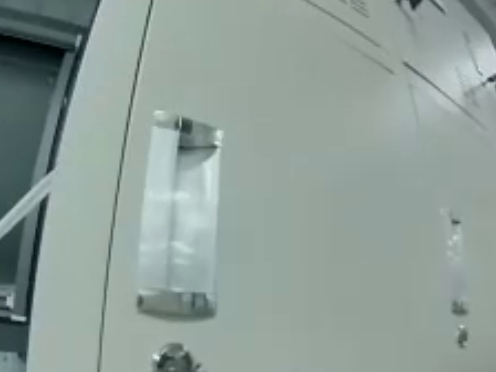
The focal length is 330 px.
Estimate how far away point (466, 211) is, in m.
0.34
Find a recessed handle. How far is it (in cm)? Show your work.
Location: (180, 215)
Opposite edges: (142, 214), (218, 217)
Span in the image = sqrt((218 - 142)**2 + (217 - 214)**2) = 76 px
Real span ~ 4.0 cm
Distance from the camera = focal length * real span / span in the image = 330 * 4.0 / 76 = 17.4 cm
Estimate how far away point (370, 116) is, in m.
0.28
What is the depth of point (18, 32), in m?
0.81
